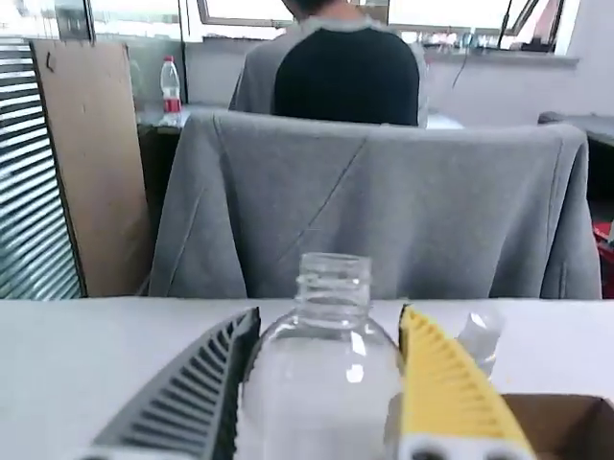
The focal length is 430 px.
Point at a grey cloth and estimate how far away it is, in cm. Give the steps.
Pixel: (461, 215)
Edges: (164, 204), (588, 207)
Apparent span = sqrt((588 - 164)**2 + (207 - 204)**2) = 424 px
True span ~ 49.8 cm
Distance = focal length * true span / apparent span = 430 * 49.8 / 424 = 50.5 cm
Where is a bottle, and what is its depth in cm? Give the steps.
Pixel: (169, 77)
Edges: (169, 55), (172, 124)
Apparent span = sqrt((172 - 169)**2 + (124 - 55)**2) = 69 px
True span ~ 20.3 cm
Distance = focal length * true span / apparent span = 430 * 20.3 / 69 = 126.5 cm
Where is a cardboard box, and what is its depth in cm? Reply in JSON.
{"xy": [568, 426], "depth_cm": 30.9}
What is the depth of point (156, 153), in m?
1.33
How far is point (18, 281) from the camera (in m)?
0.72
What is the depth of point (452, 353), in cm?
9.7
